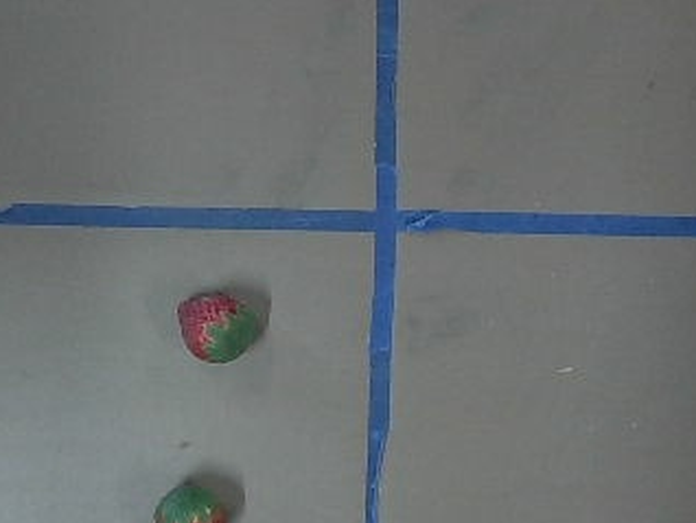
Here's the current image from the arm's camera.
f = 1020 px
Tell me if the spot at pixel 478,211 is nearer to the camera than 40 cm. no
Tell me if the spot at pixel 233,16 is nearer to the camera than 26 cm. no
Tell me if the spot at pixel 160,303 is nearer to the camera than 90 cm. yes
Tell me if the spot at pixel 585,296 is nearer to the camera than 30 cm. no
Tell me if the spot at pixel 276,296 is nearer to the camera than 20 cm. no
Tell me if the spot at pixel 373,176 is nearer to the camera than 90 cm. yes
